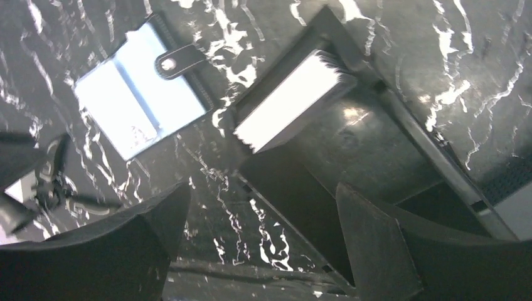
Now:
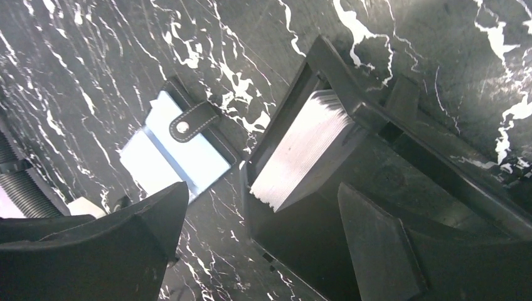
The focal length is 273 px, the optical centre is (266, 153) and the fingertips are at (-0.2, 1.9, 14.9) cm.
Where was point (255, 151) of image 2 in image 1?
[243, 97]
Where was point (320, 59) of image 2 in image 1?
[327, 23]
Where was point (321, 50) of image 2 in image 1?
[329, 16]
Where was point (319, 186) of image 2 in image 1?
[289, 139]
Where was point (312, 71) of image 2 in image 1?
[316, 33]
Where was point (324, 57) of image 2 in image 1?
[330, 22]
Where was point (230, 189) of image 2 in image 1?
[198, 136]
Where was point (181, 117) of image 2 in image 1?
[169, 54]
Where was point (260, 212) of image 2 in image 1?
[240, 152]
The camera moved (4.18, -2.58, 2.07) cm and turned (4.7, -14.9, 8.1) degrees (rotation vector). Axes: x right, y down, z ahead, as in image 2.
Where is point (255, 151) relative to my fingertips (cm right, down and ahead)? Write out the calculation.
Same point in image 1: (243, 97)
Lens distortion: small
Corrected for the turn = (243, 97) rotated by (-4.7, 14.9, -8.1) degrees = (308, 118)
Disparity in x = 308 - 255 = 53 px
Pixels from centre = 308 - 266 = 42 px
Depth = (focal length × move right - pixels from centre × move ahead) / disparity = (273 × 4.18 - 42 × 2.07) / 53 = (1141.14 - 86.94) / 53 = 1054.2 / 53 = 19.9 cm
Right of the camera = (x - centre x) × depth / focal length = (255 - 266) × 19.9 / 273 = -0.8 cm
Down from the camera = (y - centre y) × depth / focal length = (151 - 153) × 19.9 / 273 = -0.1 cm
Offset = (right, down, depth) - fingertips = (-0.8, -0.1, 19.9) - (-0.2, 1.9, 14.9) = (-0.6, -2.0, 5.0) cm
Is that point where the fingertips would close? no
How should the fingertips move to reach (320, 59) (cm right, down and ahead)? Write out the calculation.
Same point in image 1: (327, 23)
Lens distortion: small
Corrected for the turn = (327, 23) rotated by (-4.7, 14.9, -8.1) degrees = (384, 27)
Disparity in x = 384 - 320 = 64 px
Pixels from centre = 384 - 266 = 118 px
Depth = (focal length × move right - pixels from centre × move ahead) / disparity = (273 × 4.18 - 118 × 2.07) / 64 = (1141.14 - 244.26) / 64 = 896.88 / 64 = 14.0 cm
Right of the camera = (x - centre x) × depth / focal length = (320 - 266) × 14.0 / 273 = 2.8 cm
Down from the camera = (y - centre y) × depth / focal length = (59 - 153) × 14.0 / 273 = -4.8 cm
Offset = (right, down, depth) - fingertips = (2.8, -4.8, 14.0) - (-0.2, 1.9, 14.9) = (3.0, -6.7, -0.9) cm
Is that point where the fingertips would close? no
